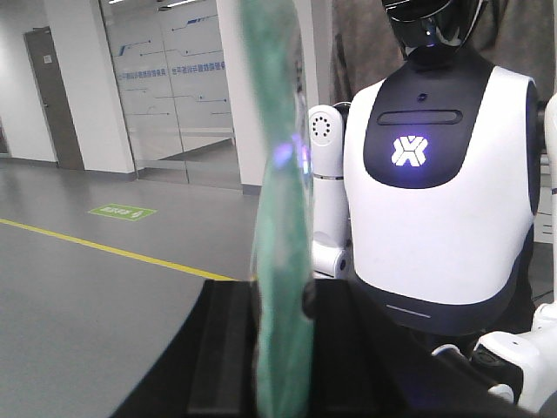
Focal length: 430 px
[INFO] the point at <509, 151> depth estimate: 62 centimetres.
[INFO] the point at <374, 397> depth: 7 centimetres.
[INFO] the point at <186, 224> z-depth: 378 centimetres.
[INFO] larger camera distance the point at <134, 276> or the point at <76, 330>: The point at <134, 276>.
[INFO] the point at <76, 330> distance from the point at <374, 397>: 260 centimetres.
